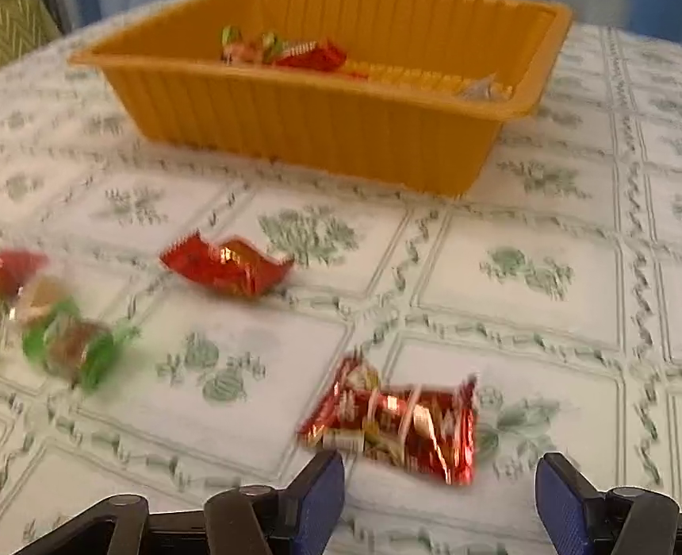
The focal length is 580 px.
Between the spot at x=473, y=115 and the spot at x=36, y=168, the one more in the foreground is the spot at x=473, y=115.
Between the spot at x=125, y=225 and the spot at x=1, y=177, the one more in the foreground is the spot at x=125, y=225.
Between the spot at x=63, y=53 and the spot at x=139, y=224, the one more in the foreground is the spot at x=139, y=224.
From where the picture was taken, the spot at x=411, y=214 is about 27.7 centimeters away.
